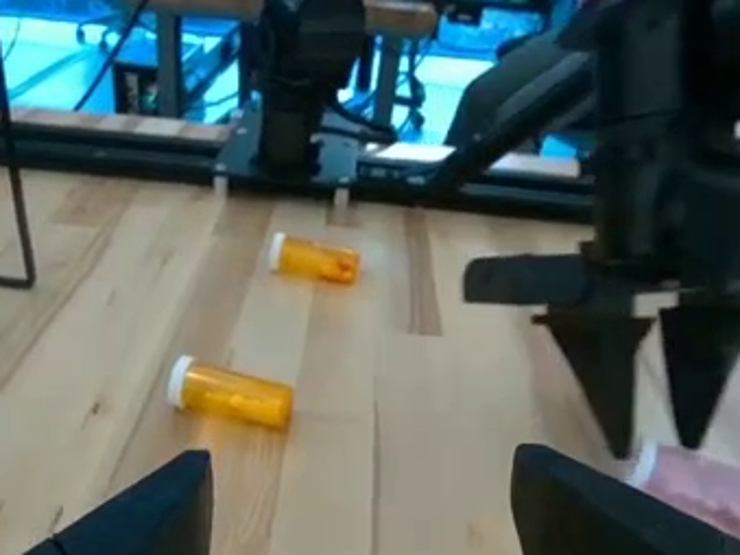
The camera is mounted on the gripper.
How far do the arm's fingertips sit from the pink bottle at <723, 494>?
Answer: 30.0 cm
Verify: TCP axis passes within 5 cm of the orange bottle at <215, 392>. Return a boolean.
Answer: False
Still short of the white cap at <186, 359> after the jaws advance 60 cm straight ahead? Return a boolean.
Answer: False
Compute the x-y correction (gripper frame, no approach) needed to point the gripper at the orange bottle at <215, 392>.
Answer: 5.4 cm left and 8.7 cm down
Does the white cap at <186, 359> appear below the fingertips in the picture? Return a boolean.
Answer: False
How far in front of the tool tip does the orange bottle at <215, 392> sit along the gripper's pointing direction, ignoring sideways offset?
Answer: 24.2 cm
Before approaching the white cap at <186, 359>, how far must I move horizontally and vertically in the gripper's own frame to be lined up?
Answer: 6.9 cm left and 7.3 cm down
